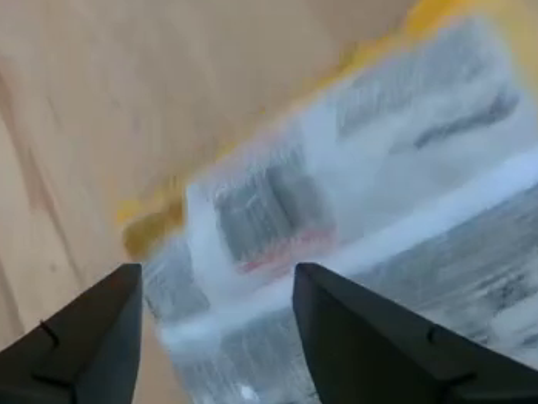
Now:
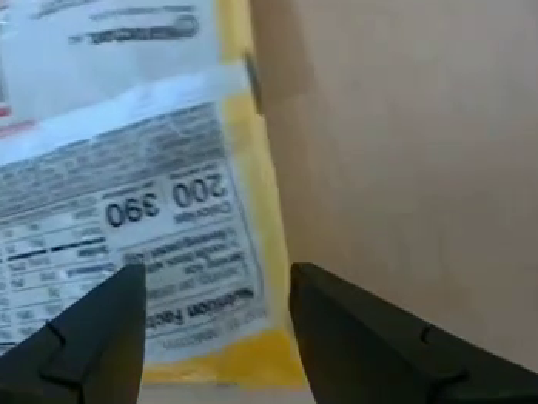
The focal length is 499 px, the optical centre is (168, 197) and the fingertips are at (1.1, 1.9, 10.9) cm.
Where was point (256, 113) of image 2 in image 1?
out of view
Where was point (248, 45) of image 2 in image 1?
out of view
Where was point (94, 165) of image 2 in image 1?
[454, 259]
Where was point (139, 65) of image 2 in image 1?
[469, 155]
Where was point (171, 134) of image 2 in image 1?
[531, 211]
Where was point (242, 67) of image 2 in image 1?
out of view
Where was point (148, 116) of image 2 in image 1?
[498, 201]
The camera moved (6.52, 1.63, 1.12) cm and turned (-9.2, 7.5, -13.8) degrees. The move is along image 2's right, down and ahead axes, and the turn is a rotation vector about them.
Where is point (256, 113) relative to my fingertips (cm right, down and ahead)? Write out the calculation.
Same point in image 1: out of view, so can't triangulate
Estimated depth ≈ 11.1 cm
Right of the camera = (x - centre x) · depth / focal length = (256 - 168) · 11.1 / 499 = 2.0 cm
Down from the camera = (y - centre y) · depth / focal length = (113 - 197) · 11.1 / 499 = -1.9 cm
Offset = (right, down, depth) - fingertips = (2.0, -1.9, 11.1) - (1.1, 1.9, 10.9) = (0.9, -3.8, 0.2) cm
Is that point where the fingertips would close? no
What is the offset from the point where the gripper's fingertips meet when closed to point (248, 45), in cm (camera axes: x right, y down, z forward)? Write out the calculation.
Same point in image 1: out of view, so can't triangulate
Estimated depth ≈ 11.2 cm
Right of the camera = (x - centre x) · depth / focal length = (248 - 168) · 11.2 / 499 = 1.8 cm
Down from the camera = (y - centre y) · depth / focal length = (45 - 197) · 11.2 / 499 = -3.4 cm
Offset = (right, down, depth) - fingertips = (1.8, -3.4, 11.2) - (1.1, 1.9, 10.9) = (0.7, -5.3, 0.3) cm
Is that point where the fingertips would close? no
